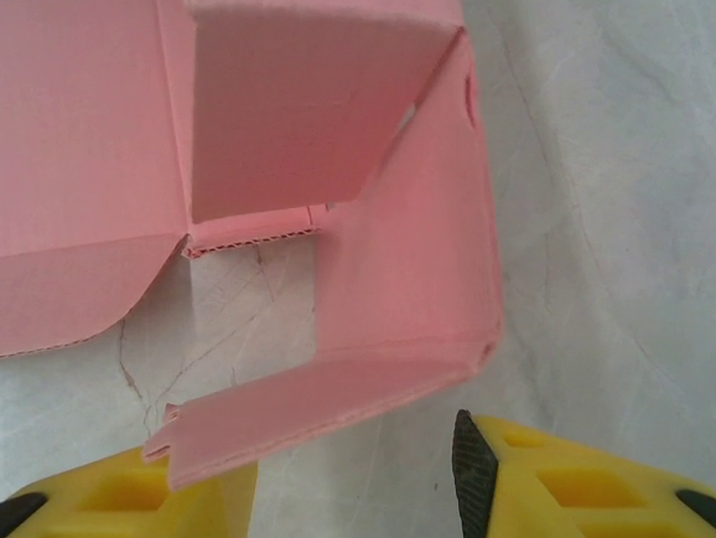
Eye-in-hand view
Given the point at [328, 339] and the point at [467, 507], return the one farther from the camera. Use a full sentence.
Depth comparison of the point at [328, 339] and the point at [467, 507]: the farther is the point at [328, 339].
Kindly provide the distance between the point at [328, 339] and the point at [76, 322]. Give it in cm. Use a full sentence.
A straight line from the point at [328, 339] to the point at [76, 322] would be 7.6 cm long.
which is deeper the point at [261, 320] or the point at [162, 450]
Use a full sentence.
From the camera's viewpoint, the farther of the point at [261, 320] and the point at [162, 450] is the point at [261, 320].
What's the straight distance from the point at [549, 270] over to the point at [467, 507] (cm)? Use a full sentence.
The straight-line distance between the point at [549, 270] and the point at [467, 507] is 10.9 cm.
